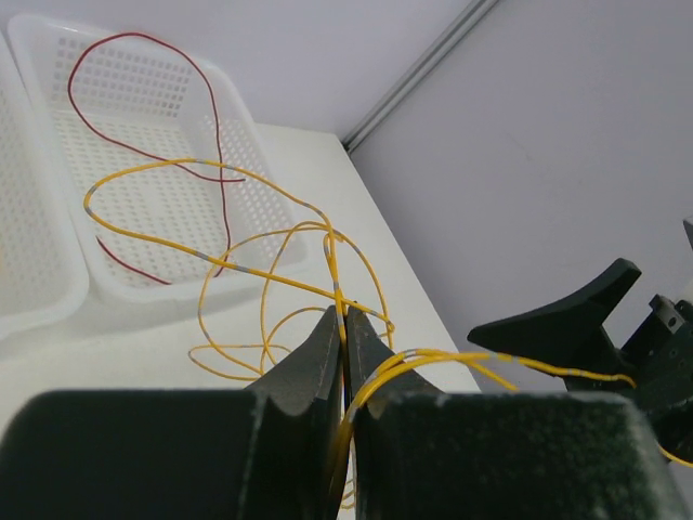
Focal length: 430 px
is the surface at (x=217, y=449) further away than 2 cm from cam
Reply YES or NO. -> YES
